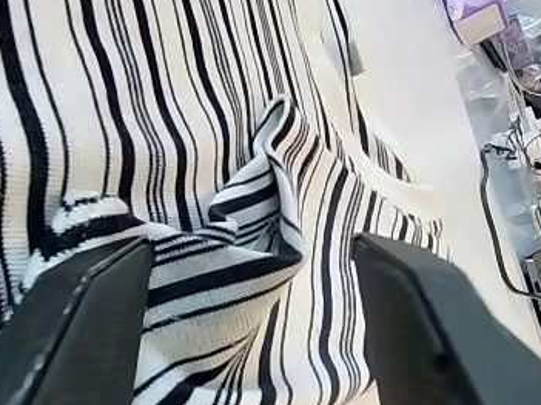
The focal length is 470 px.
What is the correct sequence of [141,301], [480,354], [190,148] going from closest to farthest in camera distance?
1. [480,354]
2. [141,301]
3. [190,148]

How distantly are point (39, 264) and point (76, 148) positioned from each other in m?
0.026

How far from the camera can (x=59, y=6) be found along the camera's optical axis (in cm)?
11.0

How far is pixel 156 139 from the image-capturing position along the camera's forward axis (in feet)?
0.389

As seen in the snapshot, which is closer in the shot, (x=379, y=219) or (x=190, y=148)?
(x=190, y=148)

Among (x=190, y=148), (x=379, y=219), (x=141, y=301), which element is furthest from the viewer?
(x=379, y=219)

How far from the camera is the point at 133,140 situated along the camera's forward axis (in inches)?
4.42

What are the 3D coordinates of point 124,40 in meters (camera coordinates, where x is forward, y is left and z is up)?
(0.123, 0.038, 0.042)

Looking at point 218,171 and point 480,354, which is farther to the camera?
point 218,171

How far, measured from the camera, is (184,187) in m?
0.122

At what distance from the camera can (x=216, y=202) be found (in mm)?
124

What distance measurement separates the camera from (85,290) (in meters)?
0.071

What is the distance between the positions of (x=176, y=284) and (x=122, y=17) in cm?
7.3

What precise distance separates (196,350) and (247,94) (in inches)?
3.49

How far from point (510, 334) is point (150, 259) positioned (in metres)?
0.067

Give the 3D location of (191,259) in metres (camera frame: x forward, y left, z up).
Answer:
(0.107, 0.018, -0.013)

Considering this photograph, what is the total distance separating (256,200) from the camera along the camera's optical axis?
0.436ft

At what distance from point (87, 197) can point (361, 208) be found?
0.125m

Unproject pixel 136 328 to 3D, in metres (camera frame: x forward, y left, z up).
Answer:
(0.089, 0.026, -0.024)

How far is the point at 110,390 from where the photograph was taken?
0.076 metres

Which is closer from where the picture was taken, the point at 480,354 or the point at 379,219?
the point at 480,354

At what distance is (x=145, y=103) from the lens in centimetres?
12.1
